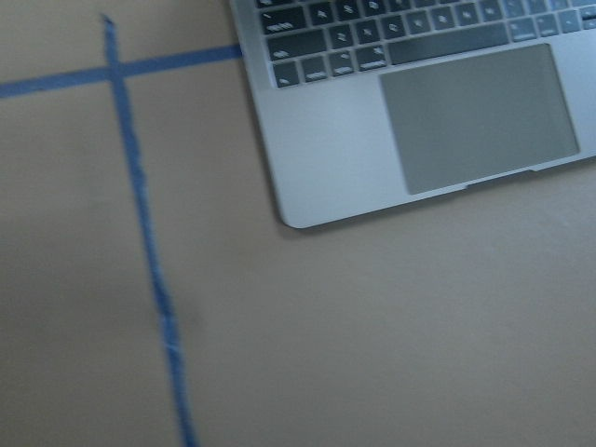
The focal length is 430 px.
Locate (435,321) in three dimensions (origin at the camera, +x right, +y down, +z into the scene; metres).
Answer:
(0.091, 0.063, 0.287)

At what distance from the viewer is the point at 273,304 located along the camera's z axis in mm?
274

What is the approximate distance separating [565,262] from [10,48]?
39.3cm

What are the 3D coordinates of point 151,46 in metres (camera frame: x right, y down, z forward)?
(-0.095, -0.116, 0.279)

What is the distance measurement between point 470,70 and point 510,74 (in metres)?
0.031

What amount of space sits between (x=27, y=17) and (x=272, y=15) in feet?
0.505

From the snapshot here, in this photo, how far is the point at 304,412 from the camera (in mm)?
270

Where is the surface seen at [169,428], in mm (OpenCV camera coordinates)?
(-76, 121, 258)

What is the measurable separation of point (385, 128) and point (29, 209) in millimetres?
230

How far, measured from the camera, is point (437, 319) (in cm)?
28.7

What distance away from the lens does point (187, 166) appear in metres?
0.275

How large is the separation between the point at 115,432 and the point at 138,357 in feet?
0.146

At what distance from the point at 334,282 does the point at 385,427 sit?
9.7 cm

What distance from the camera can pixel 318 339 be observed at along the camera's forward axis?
0.275 m

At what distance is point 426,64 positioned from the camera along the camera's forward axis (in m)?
0.298

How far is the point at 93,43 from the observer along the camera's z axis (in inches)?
10.80

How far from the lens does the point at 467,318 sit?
0.290m

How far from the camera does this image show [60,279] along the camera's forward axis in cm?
25.8

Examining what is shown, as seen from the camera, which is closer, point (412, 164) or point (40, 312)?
point (40, 312)

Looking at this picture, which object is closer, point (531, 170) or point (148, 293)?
point (148, 293)
